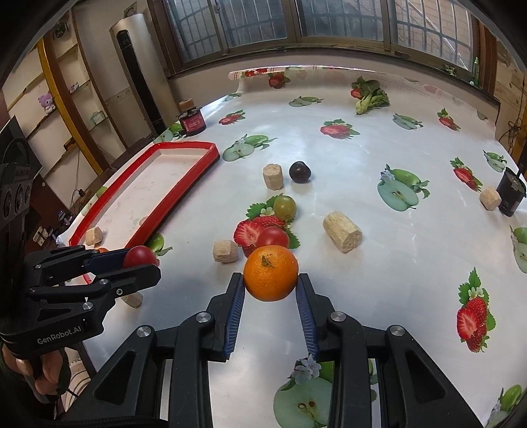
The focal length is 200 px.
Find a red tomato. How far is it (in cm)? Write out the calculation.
Pixel: (271, 235)
Endpoints: (258, 236), (288, 237)
Apparent size = √((288 − 258)² + (237 − 236)²) = 30 px
True size ≈ 2.9 cm
Distance from the camera = focal length × true size / apparent size = 200 × 2.9 / 30 = 19.3 cm
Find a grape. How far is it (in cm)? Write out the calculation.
Pixel: (284, 207)
Endpoints: (282, 219), (288, 195)
Apparent size = √((288 − 282)² + (219 − 195)²) = 25 px
True size ≈ 2.7 cm
Distance from the camera = focal length × true size / apparent size = 200 × 2.7 / 25 = 21.6 cm
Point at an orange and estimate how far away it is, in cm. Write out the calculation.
Pixel: (271, 268)
Endpoints: (270, 245), (270, 301)
Apparent size = 301 − 245 = 56 px
True size ≈ 3.3 cm
Distance from the camera = focal length × true size / apparent size = 200 × 3.3 / 56 = 11.8 cm
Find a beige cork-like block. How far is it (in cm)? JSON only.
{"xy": [345, 233], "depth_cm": 17.7}
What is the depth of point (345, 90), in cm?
45.5
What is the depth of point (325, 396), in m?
0.116
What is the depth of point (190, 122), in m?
0.410
